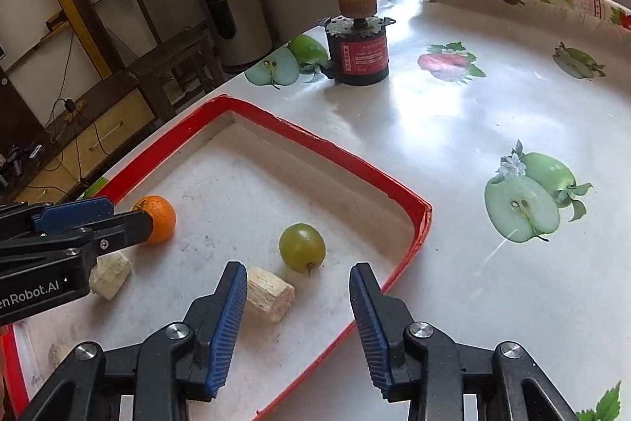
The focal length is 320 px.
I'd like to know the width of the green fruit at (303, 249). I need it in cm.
That'd be about 2.6 centimetres.
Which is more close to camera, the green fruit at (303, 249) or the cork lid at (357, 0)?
The green fruit is nearer.
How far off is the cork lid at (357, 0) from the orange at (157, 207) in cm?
roughly 22.7 centimetres
